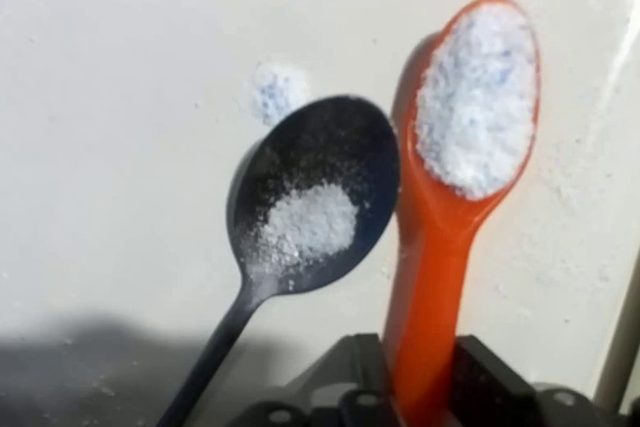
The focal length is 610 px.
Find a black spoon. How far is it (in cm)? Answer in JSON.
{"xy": [329, 145], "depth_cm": 15.3}
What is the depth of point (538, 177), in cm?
16.4
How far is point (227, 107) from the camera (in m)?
0.162
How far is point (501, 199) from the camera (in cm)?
15.3
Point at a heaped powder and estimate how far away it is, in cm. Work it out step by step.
Location: (476, 98)
Edge pixels: (417, 96), (533, 105)
Apparent span = sqrt((533 - 417)**2 + (105 - 96)**2) = 116 px
Real span ~ 2.8 cm
Distance = focal length * real span / apparent span = 610 * 2.8 / 116 = 14.7 cm
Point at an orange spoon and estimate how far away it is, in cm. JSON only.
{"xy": [439, 218], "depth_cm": 15.3}
